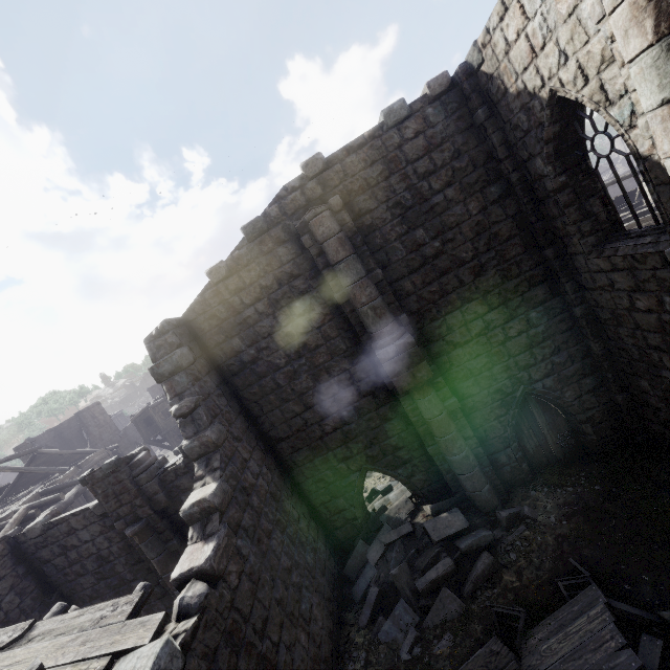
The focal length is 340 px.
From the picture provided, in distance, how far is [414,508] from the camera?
10.0 m

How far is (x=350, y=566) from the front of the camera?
378 inches

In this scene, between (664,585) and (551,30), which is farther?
(664,585)

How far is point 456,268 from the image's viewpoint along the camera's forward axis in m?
8.70

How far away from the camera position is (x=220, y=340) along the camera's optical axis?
30.6 ft

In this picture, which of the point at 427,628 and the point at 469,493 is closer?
the point at 427,628

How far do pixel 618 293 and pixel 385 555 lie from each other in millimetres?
8590

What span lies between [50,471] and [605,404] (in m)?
33.7

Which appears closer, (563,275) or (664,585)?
(664,585)

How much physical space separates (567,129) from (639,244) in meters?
2.56

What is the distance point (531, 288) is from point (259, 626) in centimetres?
948

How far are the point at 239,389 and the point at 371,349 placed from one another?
155 inches

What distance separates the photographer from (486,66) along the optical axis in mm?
7094

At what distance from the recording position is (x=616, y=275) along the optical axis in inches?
272

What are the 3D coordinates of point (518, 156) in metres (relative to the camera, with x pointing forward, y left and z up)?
(7.69, -4.22, 4.10)

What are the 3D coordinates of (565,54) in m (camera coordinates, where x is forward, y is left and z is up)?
(5.32, -3.67, 4.45)

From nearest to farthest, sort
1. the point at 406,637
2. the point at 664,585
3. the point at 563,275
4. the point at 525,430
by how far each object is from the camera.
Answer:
1. the point at 664,585
2. the point at 406,637
3. the point at 563,275
4. the point at 525,430

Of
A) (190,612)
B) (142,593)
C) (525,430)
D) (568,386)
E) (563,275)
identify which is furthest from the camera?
(525,430)

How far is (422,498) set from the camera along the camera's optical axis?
32.6ft

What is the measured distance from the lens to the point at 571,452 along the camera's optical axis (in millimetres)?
9711

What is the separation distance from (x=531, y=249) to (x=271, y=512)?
9240mm

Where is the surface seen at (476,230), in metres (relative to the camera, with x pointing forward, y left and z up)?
(8.50, -3.60, 2.64)

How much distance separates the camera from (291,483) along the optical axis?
394 inches
